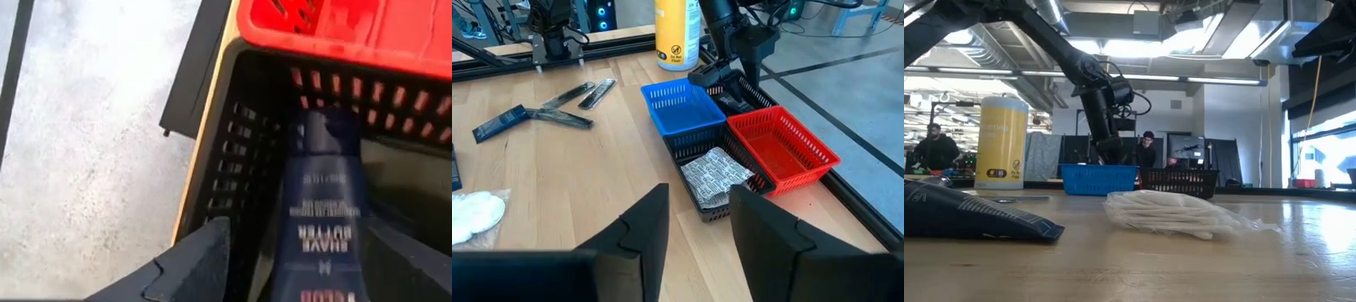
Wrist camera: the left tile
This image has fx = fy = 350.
How far does the arm still need to advance before the fingertips are even with the red bin at pixel (x=398, y=16) in meters?
Answer:
0.064
How far laterally do the gripper fingers have to travel to be aligned with the black bin at pixel (x=237, y=157) in meters? Use signs: + is left.
Answer:
0.019
How much should the hand move in the plane normal to the approach direction to point right at the red bin at pixel (x=398, y=16) in meters? Count left and down as positive.
Answer:
(-0.048, -0.066)
